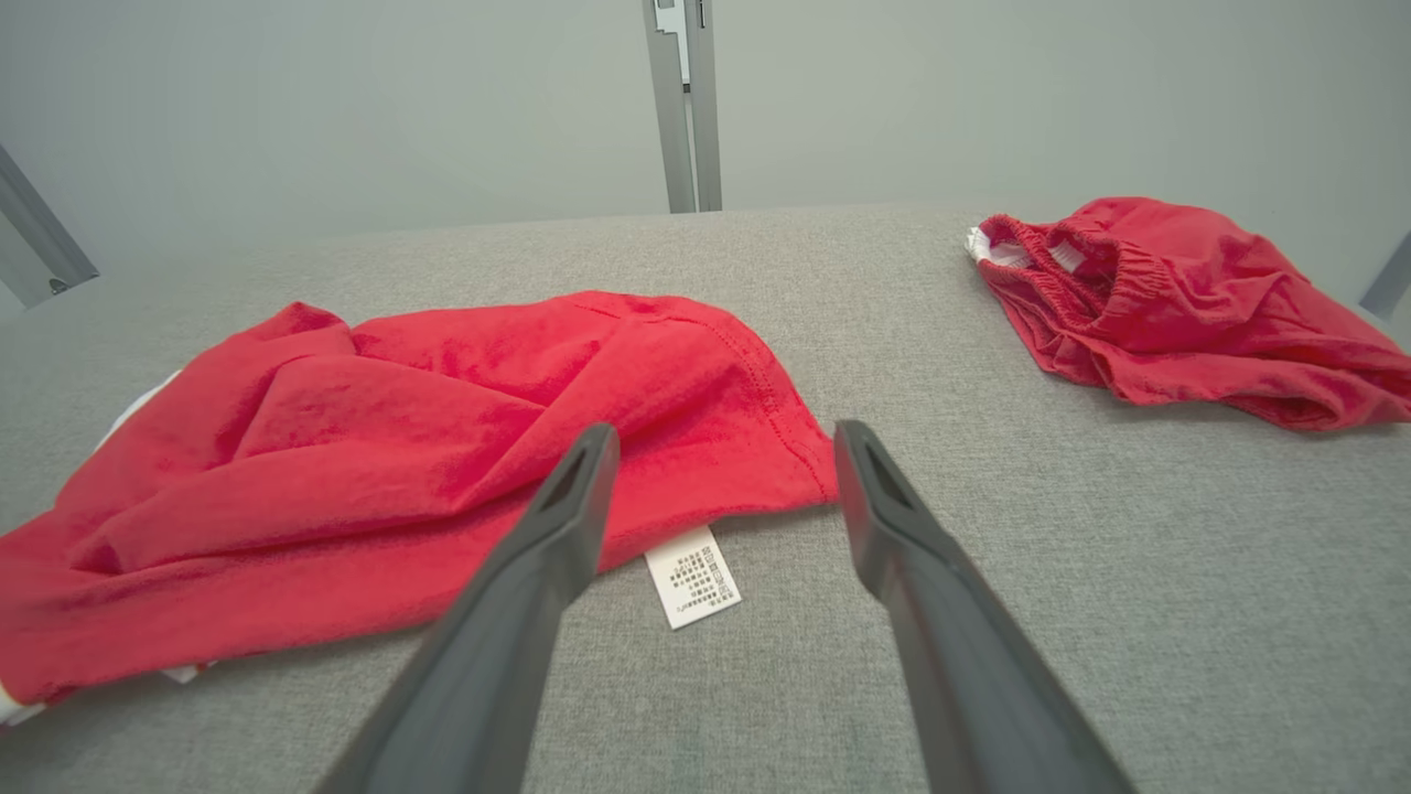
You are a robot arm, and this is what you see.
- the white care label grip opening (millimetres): 26
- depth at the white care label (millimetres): 191
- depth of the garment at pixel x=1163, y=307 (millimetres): 228
